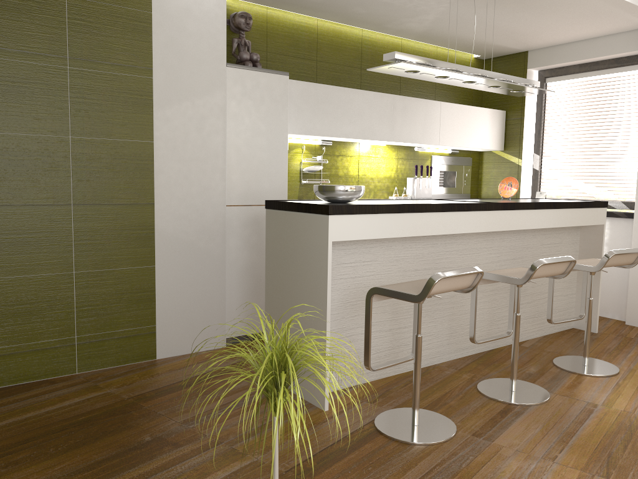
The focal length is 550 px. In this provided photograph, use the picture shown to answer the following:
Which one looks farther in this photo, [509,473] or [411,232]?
[411,232]

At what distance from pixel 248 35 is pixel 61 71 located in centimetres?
170

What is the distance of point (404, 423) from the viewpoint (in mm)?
2885

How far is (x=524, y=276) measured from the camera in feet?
9.99

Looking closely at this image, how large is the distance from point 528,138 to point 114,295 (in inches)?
180

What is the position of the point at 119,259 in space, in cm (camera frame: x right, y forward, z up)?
(-131, 363, -13)

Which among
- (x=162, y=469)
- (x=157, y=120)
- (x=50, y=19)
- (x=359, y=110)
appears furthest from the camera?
(x=359, y=110)

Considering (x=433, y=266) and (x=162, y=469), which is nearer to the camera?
(x=162, y=469)

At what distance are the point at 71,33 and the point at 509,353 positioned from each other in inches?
145

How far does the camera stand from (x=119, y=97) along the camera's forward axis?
353cm

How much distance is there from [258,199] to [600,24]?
3.38 metres

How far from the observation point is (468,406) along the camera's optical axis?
3.14 m

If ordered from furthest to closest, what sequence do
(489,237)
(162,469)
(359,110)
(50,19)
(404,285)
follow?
1. (359,110)
2. (489,237)
3. (50,19)
4. (404,285)
5. (162,469)

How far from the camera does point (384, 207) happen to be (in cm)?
315

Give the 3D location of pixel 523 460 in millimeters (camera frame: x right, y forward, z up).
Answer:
(938, 2541, -1016)

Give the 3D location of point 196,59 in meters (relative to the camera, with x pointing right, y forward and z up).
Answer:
(-0.84, 3.81, 1.24)

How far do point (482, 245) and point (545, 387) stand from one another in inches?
42.6

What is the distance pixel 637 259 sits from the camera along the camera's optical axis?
3720 mm

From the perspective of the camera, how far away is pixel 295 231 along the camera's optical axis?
126 inches

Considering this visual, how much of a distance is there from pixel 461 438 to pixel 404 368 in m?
0.95

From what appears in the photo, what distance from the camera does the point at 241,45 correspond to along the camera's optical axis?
14.2ft

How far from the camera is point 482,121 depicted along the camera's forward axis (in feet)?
19.3

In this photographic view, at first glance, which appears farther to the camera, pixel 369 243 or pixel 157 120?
pixel 157 120
